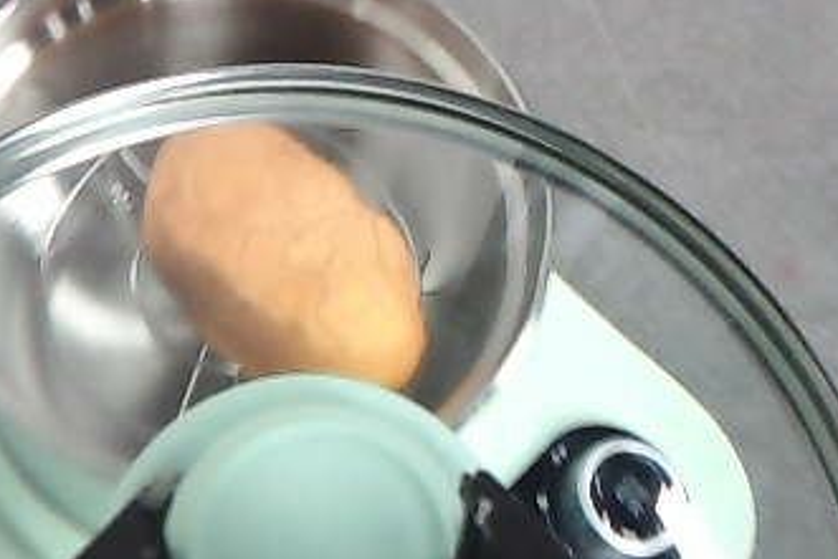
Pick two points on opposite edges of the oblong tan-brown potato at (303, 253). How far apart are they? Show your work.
True span ≈ 6.8 cm
Edges: (144, 236), (416, 265)
Apparent span = √((416 - 144)² + (265 - 236)²) = 274 px
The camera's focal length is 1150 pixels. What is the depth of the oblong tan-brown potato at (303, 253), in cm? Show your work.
Depth = focal length · true span / apparent span = 1150 · 6.8 / 274 = 28.5 cm
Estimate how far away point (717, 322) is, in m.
0.160
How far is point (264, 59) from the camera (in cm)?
32.2
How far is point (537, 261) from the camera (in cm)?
28.1
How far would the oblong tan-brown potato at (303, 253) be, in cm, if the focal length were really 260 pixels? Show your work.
Depth = focal length · true span / apparent span = 260 · 6.8 / 274 = 6.5 cm
